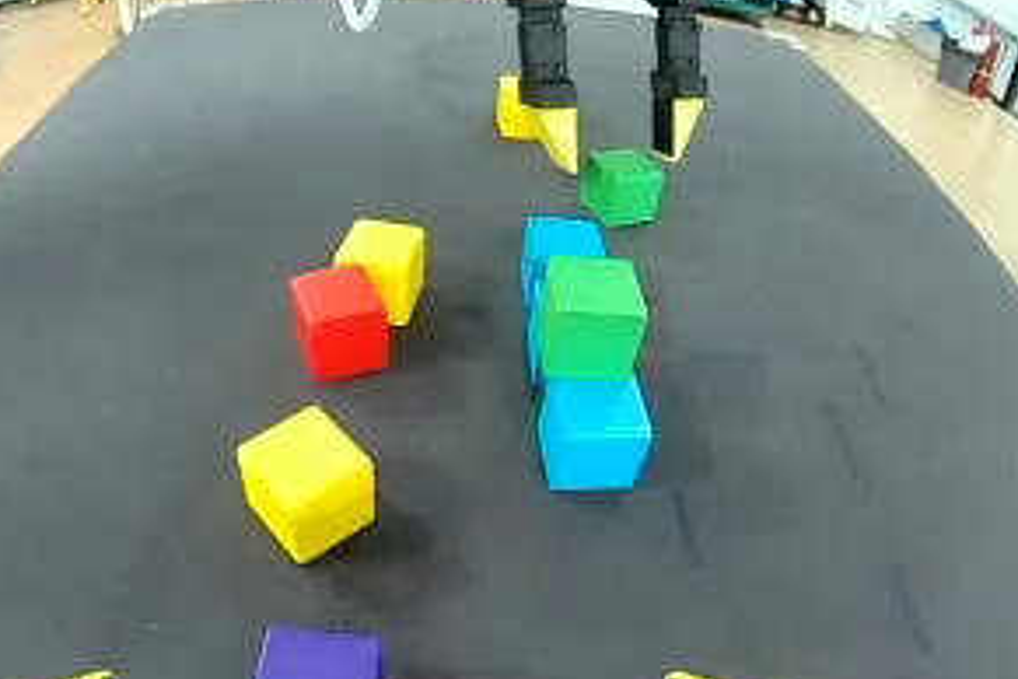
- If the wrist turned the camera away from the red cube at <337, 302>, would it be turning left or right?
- Right.
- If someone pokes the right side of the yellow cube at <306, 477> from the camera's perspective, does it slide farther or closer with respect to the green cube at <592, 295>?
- Farther.
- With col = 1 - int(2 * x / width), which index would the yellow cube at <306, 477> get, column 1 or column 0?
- Column 1.
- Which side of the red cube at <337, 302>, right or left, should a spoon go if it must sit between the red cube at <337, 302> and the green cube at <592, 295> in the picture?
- Right.
